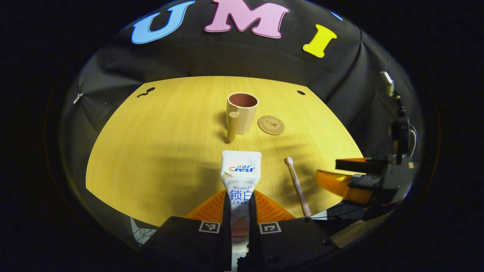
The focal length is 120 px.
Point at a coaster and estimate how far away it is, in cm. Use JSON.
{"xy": [271, 125], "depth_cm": 37.0}
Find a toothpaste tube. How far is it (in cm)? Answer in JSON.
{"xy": [241, 161], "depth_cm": 14.2}
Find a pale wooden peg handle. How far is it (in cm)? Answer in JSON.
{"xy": [234, 114], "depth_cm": 23.7}
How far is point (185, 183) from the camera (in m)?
0.229
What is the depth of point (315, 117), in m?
0.448
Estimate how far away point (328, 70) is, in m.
0.484
